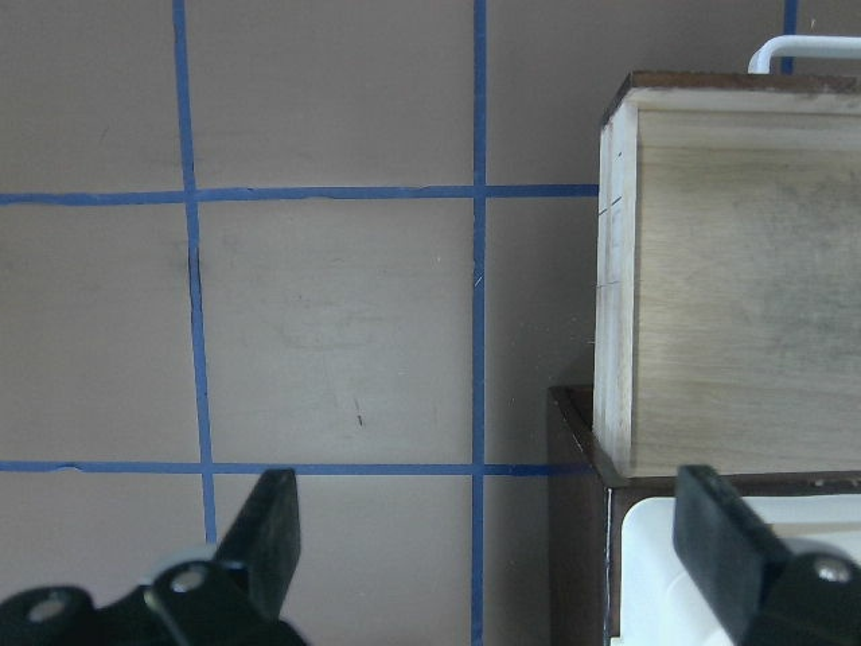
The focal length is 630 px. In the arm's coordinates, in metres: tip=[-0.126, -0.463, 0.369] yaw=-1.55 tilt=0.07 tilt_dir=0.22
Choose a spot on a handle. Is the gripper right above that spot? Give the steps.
Handle: at (784, 46)
Where the gripper would land: (472, 309)
Error right in the image ≈ 0.183 m
Error up in the image ≈ 0.166 m
Image right, in the arm's axes = (cos(yaw), sin(yaw)) = (cos(-1.55), sin(-1.55)) = (0.021, -1.000)
Image up, in the arm's axes = (-sin(yaw), cos(yaw)) = (1.000, 0.021)
Move = error right * image right + error up * image up = 0.183 * (0.021, -1.000) + 0.166 * (1.000, 0.021) = (0.170, -0.180) m
Goal = tip + move = (-0.126, -0.463) + (0.170, -0.180) = (0.044, -0.643) m
Distance to move = sqrt(0.170^2 + (-0.180)^2) = 0.248 m
Lined up (within 0.02 m)? 0.248 >= 0.02, so no
